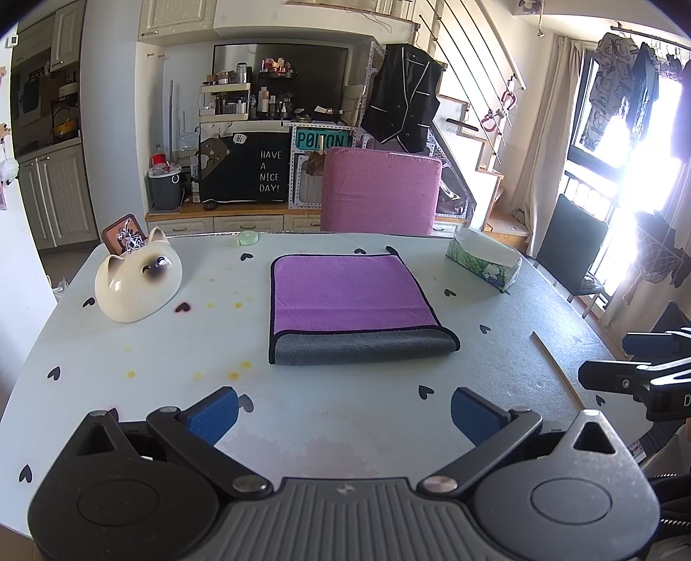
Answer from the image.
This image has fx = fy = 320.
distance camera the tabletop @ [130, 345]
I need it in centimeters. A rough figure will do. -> 43 cm.
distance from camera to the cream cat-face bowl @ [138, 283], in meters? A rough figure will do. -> 0.45 m.
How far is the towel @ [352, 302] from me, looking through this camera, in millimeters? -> 584 mm.
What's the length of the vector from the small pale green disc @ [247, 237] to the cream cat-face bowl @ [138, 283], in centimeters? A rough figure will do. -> 32 cm.
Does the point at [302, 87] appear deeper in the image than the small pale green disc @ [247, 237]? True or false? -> True.
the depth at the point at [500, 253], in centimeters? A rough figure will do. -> 68 cm.
